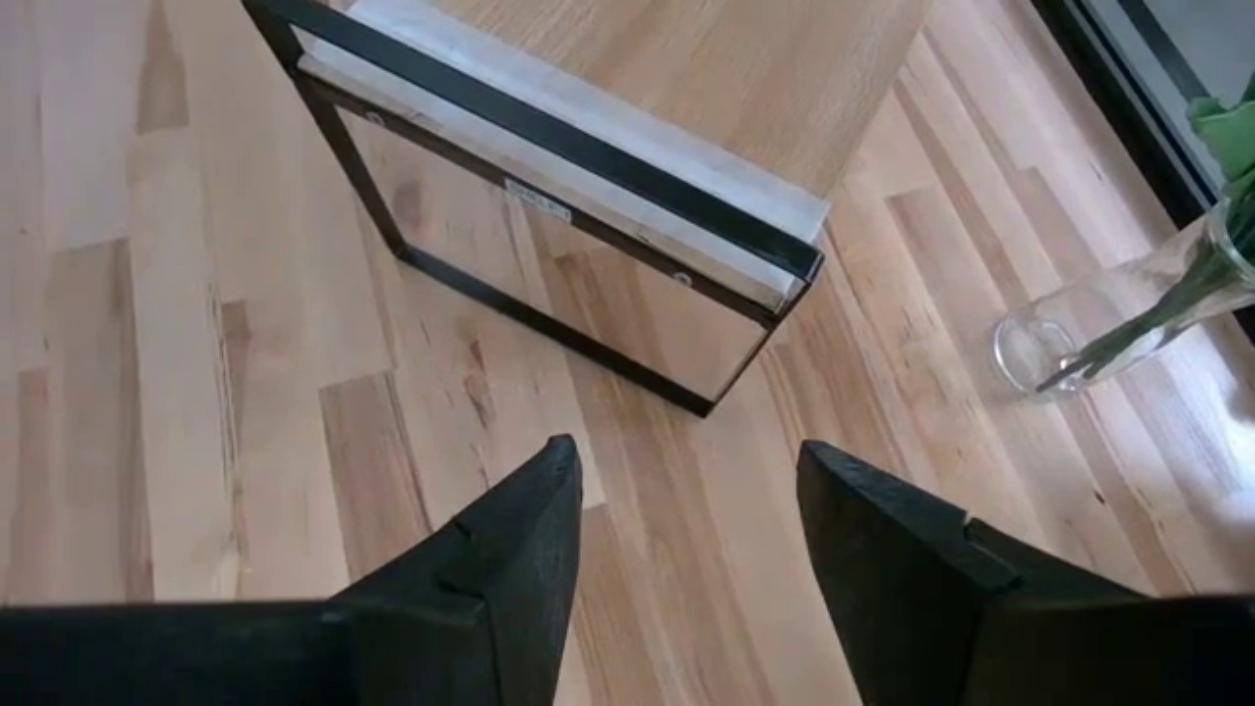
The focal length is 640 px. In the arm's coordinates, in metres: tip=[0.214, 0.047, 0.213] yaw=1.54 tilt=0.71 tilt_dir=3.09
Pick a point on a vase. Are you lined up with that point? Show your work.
Vase: pixel (1095, 326)
Going straight down, the gripper lands at: (651, 542)
Gap right in the picture ≈ 0.247 m
Gap up in the picture ≈ 0.114 m
Picture right, in the arm's axes = (cos(yaw), sin(yaw)) = (cos(1.54), sin(1.54)) = (0.031, 1.000)
Picture up, in the arm's axes = (-sin(yaw), cos(yaw)) = (-1.000, 0.031)
Move = gap right · picture right + gap up · picture up = 0.247 · (0.031, 1.000) + 0.114 · (-1.000, 0.031) = (-0.106, 0.251) m
Goal = tip + move = (0.214, 0.047) + (-0.106, 0.251) = (0.108, 0.298) m
Distance to move = √((-0.106)² + 0.251²) = 0.272 m
Lined up (within 0.02 m)? 0.272 ≥ 0.02, so no
